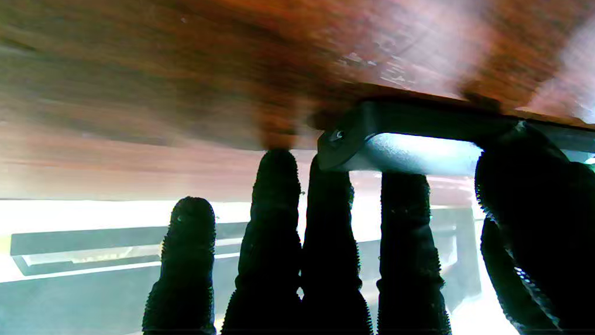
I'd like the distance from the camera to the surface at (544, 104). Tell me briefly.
I'd say 86mm.

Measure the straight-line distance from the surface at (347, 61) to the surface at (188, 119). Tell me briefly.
Straight line: 57mm.

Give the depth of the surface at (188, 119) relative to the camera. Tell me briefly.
Approximately 100mm.

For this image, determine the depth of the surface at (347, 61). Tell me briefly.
Maybe 63mm.

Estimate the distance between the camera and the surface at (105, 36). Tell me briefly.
Maybe 55mm.

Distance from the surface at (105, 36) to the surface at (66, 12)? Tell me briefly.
approx 7mm

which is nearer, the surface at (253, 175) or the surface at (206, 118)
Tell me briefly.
The surface at (206, 118), it seems.

